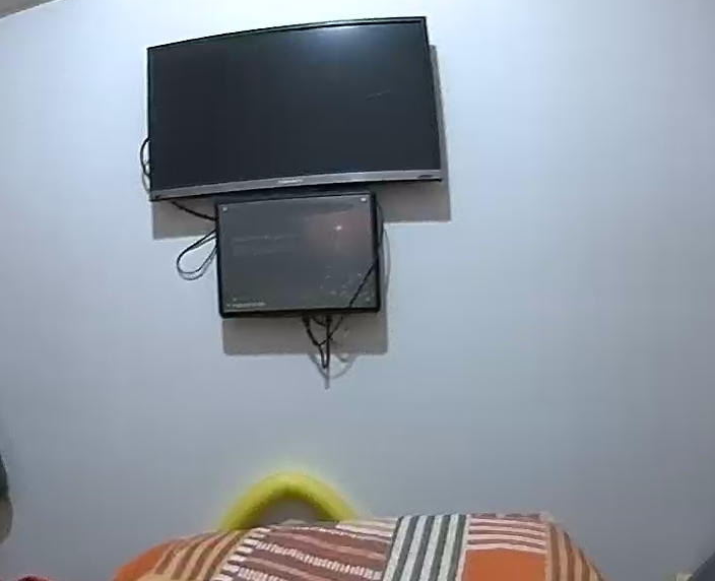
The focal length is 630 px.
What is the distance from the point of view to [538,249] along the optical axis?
151.8cm

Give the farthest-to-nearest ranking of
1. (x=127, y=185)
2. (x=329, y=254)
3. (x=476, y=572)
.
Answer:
(x=127, y=185) > (x=329, y=254) > (x=476, y=572)

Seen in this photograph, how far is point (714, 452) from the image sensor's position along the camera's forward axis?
57.71 inches

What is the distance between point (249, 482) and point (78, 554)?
58.5 centimetres

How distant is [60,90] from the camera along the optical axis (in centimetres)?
162.3

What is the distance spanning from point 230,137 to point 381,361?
665 millimetres

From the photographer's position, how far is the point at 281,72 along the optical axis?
151.0 cm

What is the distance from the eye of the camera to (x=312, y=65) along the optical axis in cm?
150.8

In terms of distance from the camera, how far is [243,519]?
1.50 metres

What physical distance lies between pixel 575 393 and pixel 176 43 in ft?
4.43

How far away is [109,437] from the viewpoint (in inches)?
62.11

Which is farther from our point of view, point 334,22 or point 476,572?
point 334,22

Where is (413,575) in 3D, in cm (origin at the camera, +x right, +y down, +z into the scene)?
(8.1, 36.6, 75.8)

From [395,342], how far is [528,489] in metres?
0.50

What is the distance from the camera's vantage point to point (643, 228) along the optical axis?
1.50 m

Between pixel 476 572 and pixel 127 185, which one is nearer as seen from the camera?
pixel 476 572

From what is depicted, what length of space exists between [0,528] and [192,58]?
1.48 m

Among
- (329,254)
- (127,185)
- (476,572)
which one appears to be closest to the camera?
(476,572)

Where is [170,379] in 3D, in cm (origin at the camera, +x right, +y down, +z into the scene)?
(-48.6, 22.4, 157.2)

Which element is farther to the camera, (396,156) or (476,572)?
(396,156)

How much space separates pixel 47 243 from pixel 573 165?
1413 millimetres

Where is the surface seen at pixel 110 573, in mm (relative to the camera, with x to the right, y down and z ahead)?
(-704, 794, 1563)

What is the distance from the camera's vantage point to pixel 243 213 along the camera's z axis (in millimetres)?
1493
